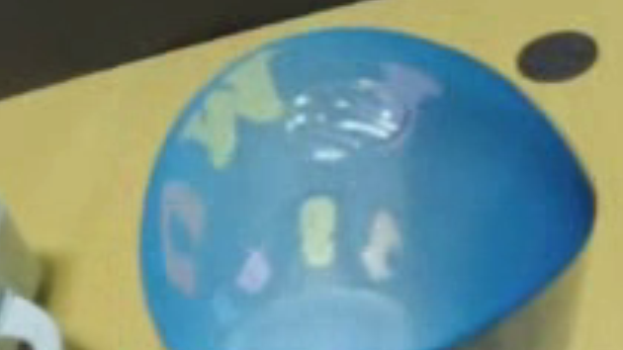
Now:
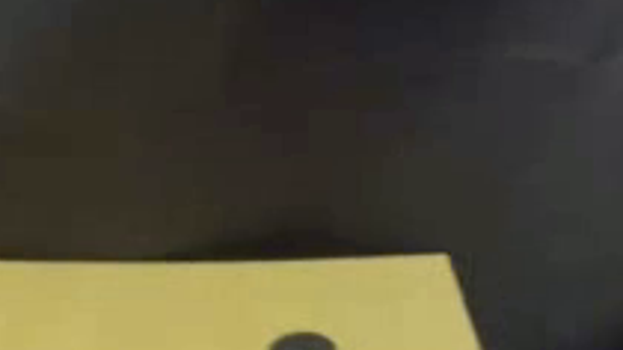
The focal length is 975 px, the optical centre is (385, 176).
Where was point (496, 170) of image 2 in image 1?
out of view
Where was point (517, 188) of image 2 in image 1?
out of view
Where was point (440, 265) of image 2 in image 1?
out of view
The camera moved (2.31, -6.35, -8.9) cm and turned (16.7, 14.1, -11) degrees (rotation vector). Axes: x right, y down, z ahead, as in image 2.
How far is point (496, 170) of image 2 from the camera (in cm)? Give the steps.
Same point in image 1: out of view, so can't triangulate
Depth by eye ≈ 90.2 cm
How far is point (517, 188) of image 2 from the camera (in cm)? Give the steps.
Same point in image 1: out of view, so can't triangulate
Depth by eye ≈ 91.5 cm
